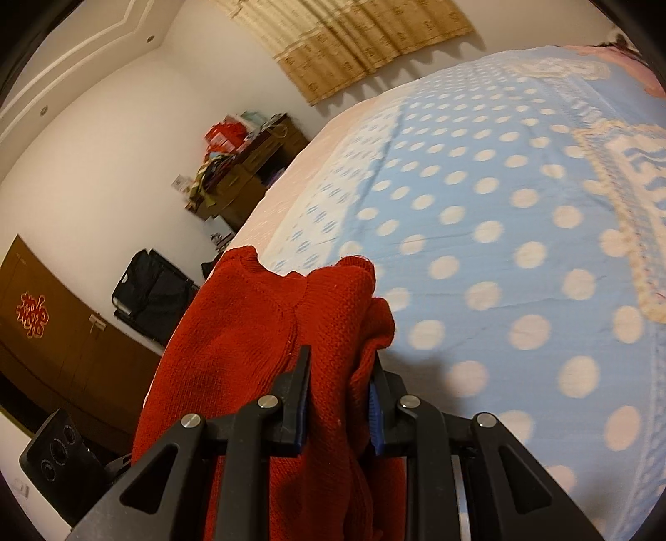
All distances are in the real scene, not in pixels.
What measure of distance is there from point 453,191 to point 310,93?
218.0 cm

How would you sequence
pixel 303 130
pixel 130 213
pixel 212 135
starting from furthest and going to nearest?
1. pixel 303 130
2. pixel 212 135
3. pixel 130 213

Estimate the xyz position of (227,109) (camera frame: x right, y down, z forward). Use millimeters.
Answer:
(-1186, -1951, 2142)

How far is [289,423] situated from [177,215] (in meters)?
2.349

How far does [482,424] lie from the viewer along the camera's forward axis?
6.2cm

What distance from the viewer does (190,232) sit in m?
1.962

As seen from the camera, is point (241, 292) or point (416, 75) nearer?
point (241, 292)

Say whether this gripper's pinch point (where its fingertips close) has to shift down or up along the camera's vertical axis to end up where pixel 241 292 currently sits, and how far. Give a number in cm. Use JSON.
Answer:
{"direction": "up", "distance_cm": 3.2}

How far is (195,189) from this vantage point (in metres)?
1.638

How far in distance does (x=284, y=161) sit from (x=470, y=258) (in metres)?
2.306

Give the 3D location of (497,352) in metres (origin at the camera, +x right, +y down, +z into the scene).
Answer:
(0.115, 0.047, 0.151)

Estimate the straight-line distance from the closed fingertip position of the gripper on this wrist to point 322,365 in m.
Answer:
0.036

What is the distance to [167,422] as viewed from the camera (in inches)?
4.41

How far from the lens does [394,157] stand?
43.4 centimetres

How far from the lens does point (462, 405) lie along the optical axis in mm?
146

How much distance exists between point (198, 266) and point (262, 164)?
1.041 metres

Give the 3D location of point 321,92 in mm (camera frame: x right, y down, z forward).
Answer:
(-113, -1656, 1724)

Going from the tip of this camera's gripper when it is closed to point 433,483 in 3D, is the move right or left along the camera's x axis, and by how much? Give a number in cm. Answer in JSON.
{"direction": "right", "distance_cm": 2.3}

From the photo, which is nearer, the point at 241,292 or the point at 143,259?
the point at 241,292

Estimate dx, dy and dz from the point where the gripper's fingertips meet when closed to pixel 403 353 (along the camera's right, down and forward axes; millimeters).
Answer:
(56, 20, 74)

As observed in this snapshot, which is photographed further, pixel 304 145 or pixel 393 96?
pixel 304 145

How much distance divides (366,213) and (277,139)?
2.095 m

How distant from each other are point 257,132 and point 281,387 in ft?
8.256

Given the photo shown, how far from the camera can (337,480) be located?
0.076m

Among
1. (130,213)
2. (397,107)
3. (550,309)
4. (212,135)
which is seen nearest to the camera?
(550,309)

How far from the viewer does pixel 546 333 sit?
0.131 metres

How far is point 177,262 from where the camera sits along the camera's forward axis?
1.878 m
